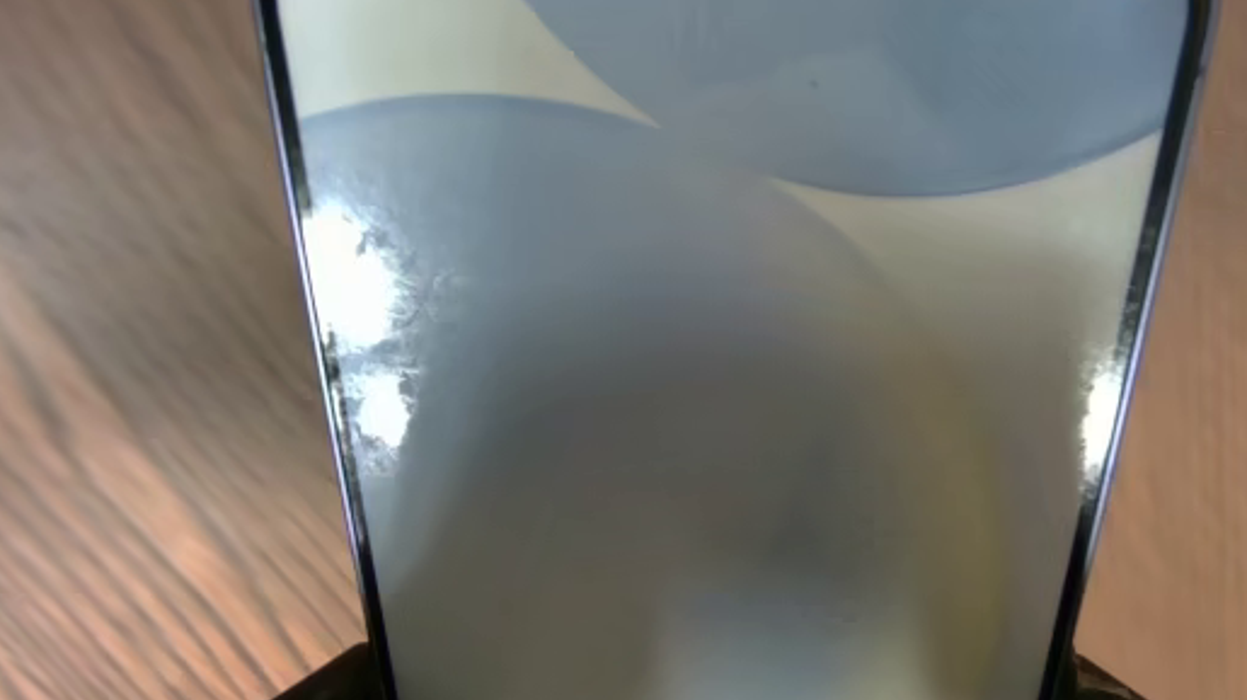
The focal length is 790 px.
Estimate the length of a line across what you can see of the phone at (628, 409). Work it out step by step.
True size ≈ 7.3 cm
Edges: (330, 409), (1122, 409)
Size in the image = 1122 - 330 = 792 px
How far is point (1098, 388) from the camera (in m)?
0.070
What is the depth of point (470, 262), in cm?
6.8
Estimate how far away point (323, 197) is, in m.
0.067
